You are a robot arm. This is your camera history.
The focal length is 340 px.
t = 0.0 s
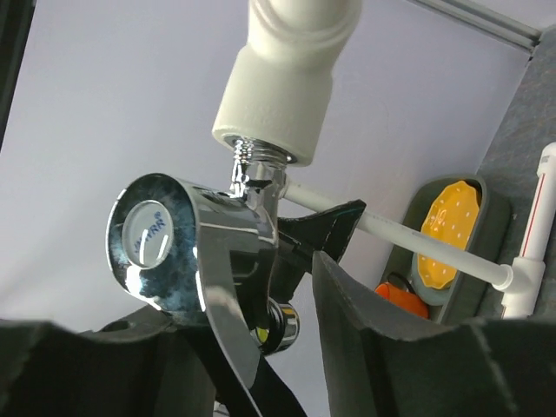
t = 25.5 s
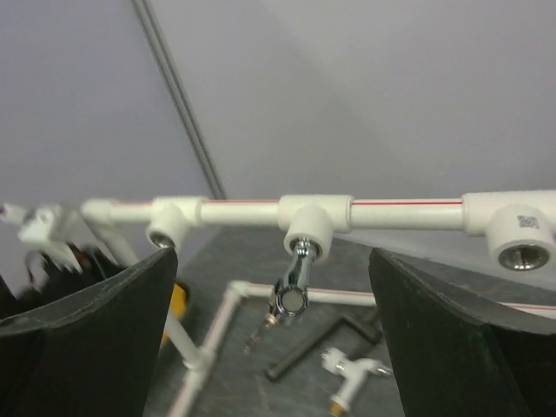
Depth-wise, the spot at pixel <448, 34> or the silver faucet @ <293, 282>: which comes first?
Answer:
the silver faucet @ <293, 282>
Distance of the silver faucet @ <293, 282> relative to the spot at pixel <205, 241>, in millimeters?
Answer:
approx. 793 millimetres
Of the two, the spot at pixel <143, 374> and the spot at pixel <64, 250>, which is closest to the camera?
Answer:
the spot at pixel <143, 374>
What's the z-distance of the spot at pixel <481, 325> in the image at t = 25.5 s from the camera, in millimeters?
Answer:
approx. 70 millimetres
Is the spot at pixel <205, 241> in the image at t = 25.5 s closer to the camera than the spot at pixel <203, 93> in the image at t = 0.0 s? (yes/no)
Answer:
no
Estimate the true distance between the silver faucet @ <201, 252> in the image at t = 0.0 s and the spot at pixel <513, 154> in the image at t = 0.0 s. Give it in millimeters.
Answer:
approx. 637 millimetres
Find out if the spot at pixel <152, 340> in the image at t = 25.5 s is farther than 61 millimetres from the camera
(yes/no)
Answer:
yes
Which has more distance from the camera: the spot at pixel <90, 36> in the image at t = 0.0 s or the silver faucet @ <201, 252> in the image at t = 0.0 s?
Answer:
the spot at pixel <90, 36> in the image at t = 0.0 s
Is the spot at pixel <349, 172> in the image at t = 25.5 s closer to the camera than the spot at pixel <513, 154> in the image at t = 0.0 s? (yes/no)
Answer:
no
